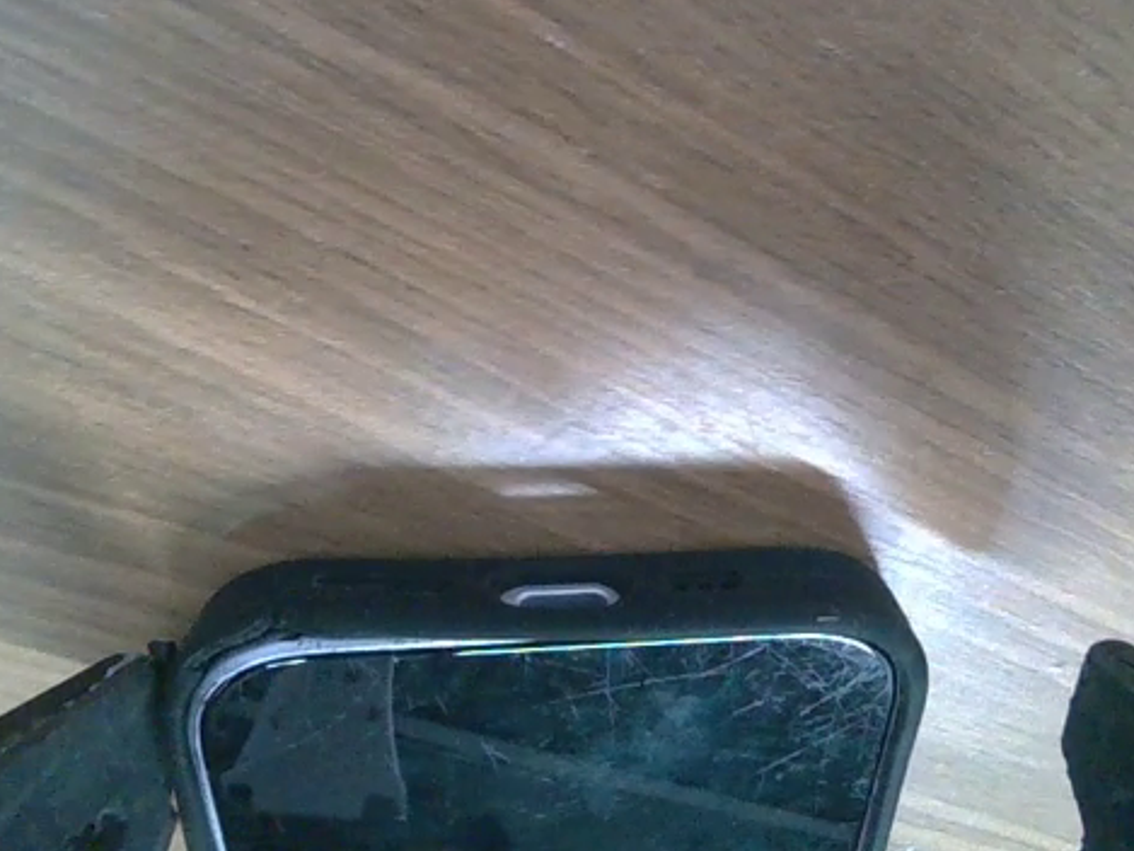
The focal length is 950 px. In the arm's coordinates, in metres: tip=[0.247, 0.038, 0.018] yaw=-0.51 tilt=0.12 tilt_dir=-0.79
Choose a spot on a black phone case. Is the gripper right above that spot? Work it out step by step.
Black phone case: pixel (758, 588)
Where the gripper would land: (620, 708)
Gap right in the image ≈ 0.014 m
Gap up in the image ≈ 0.012 m
Image right, in the arm's axes = (cos(yaw), sin(yaw)) = (cos(-0.51), sin(-0.51)) = (0.873, -0.488)
Image up, in the arm's axes = (-sin(yaw), cos(yaw)) = (0.488, 0.873)
Move = gap right · image right + gap up · image up = 0.014 · (0.873, -0.488) + 0.012 · (0.488, 0.873) = (0.018, 0.004) m
Goal = tip + move = (0.247, 0.038) + (0.018, 0.004) = (0.265, 0.042) m
Length of the move = √(0.018² + 0.004²) = 0.018 m
Lined up (within 0.02 m)? 0.018 < 0.02, so yes
